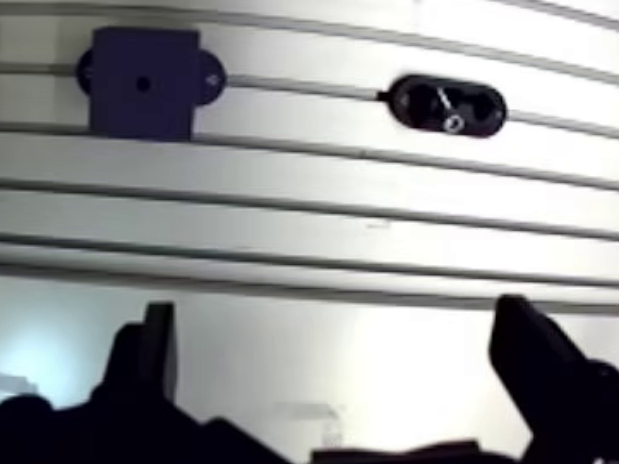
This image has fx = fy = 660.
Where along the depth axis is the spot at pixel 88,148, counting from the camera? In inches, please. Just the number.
20.4

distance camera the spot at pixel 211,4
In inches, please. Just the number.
19.4

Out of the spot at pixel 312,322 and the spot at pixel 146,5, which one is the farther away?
spot at pixel 312,322

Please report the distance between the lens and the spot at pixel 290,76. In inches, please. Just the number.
20.5

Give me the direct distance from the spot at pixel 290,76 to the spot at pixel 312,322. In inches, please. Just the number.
8.5

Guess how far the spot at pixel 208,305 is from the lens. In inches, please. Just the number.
22.3

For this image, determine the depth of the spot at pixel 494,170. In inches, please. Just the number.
22.7

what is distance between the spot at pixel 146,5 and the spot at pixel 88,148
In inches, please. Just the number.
5.0

